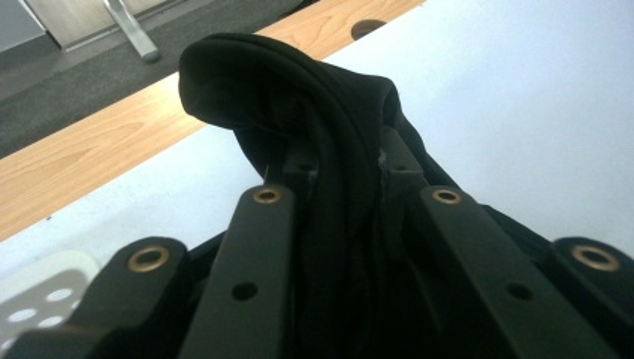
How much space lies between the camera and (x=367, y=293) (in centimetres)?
8.2

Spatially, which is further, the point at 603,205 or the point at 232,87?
the point at 603,205

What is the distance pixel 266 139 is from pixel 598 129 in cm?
29.9

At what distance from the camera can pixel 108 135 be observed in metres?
0.295

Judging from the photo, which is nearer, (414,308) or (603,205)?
(414,308)

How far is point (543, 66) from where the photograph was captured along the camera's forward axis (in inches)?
12.14

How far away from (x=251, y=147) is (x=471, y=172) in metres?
0.192

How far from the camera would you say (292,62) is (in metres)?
0.095

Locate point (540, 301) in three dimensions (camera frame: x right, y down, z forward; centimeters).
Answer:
(3.6, 2.0, 5.2)

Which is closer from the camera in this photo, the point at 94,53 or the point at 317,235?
the point at 317,235

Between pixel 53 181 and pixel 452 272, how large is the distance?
0.325 meters

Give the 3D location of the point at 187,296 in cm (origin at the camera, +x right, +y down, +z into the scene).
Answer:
(-2.7, 2.5, 6.7)

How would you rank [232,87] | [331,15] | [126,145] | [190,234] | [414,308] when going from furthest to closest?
1. [331,15]
2. [126,145]
3. [190,234]
4. [232,87]
5. [414,308]

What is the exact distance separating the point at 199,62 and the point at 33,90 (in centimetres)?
150.1

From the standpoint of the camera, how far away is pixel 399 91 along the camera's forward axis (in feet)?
0.957

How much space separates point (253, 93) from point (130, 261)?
6.3cm

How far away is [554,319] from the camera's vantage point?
1.92 inches

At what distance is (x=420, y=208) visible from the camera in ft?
0.254

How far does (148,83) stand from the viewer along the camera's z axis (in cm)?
121.8

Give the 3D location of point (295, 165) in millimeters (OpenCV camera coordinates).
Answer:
(-6, -4, 91)

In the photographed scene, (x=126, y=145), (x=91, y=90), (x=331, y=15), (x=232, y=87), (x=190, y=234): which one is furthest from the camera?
(x=91, y=90)

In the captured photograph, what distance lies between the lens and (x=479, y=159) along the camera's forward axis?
256 mm

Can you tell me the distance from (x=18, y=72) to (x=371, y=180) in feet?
5.443
